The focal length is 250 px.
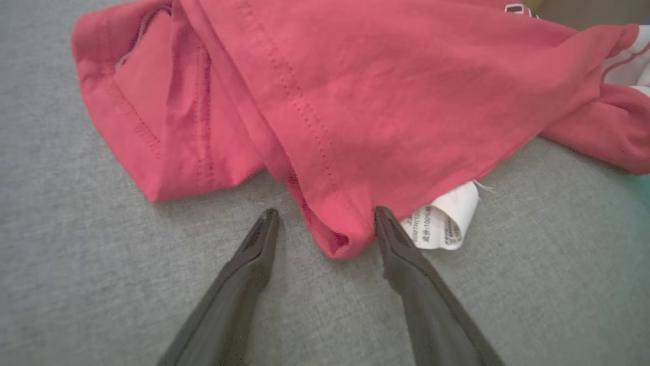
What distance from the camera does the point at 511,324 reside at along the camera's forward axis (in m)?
0.102

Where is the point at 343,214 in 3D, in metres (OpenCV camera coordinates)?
(0.007, 0.007, 0.091)

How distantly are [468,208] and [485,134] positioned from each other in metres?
0.040

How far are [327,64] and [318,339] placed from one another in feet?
0.319

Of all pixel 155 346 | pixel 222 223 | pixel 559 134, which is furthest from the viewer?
pixel 559 134

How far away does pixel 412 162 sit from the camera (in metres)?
0.102

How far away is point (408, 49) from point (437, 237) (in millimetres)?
80

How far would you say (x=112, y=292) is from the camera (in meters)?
0.075

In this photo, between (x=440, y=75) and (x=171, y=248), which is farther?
(x=440, y=75)

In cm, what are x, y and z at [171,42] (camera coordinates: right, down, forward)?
(-6.3, -6.3, 10.0)

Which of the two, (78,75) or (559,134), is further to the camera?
(559,134)

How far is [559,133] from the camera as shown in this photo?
0.160 m

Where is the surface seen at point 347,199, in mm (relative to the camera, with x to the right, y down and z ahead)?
(9, 2, 93)

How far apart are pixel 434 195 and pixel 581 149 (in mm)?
147

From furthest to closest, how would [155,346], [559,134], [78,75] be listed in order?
[559,134], [78,75], [155,346]

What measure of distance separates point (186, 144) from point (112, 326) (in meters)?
0.063

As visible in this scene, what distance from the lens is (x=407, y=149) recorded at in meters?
0.100

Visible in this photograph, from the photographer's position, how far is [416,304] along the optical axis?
0.068m

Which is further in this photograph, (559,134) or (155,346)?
(559,134)

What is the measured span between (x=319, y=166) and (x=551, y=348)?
0.129m

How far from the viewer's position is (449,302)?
0.063 metres

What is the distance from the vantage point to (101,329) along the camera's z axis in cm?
7.0

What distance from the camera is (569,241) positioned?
131mm
